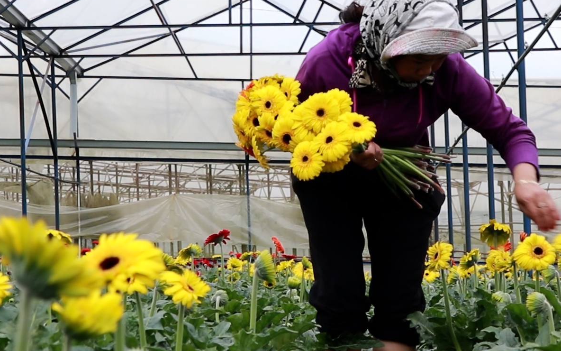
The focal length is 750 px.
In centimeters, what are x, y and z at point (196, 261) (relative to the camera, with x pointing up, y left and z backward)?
(-69, 68, -606)

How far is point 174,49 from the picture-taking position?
12.9 meters

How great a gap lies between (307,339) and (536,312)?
72 cm

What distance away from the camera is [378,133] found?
1934mm

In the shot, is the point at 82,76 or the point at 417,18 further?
the point at 82,76

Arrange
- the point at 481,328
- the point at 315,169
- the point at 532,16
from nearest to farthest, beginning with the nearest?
the point at 315,169, the point at 481,328, the point at 532,16

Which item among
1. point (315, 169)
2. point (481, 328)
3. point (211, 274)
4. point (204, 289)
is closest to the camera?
point (204, 289)

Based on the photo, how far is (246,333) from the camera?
1578 millimetres

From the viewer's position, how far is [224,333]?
1878 millimetres

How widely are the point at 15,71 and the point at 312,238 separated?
40.7 feet

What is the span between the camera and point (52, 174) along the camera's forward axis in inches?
553

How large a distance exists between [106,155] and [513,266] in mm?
12331

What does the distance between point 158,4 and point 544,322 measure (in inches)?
392

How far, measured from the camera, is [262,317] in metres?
2.15

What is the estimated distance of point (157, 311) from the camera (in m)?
2.10

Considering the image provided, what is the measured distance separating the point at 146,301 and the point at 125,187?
11863mm

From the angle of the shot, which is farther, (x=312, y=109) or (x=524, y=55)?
(x=524, y=55)

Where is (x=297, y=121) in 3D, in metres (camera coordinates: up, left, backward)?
(0.12, -0.04, -1.67)

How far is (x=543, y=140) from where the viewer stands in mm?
13173

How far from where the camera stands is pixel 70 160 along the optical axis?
45.8ft

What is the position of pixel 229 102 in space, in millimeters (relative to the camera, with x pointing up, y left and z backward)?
(1351, 949, -13701)

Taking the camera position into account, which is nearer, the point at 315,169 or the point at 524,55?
the point at 315,169

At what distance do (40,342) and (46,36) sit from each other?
11.1 m
